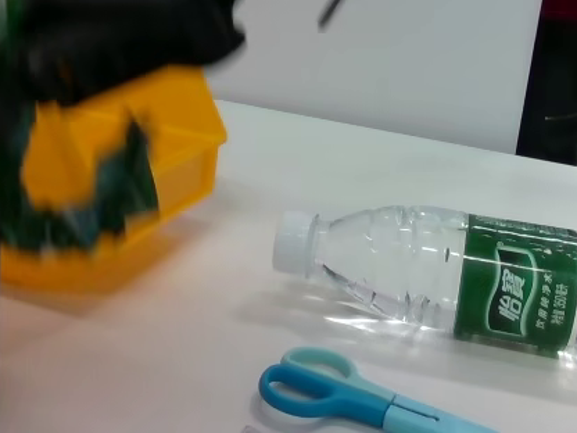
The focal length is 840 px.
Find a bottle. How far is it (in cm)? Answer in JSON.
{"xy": [547, 290], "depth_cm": 40.2}
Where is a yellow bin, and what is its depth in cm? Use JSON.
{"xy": [171, 103], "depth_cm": 51.9}
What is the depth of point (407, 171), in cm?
70.6
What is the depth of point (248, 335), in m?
0.409
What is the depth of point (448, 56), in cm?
82.9
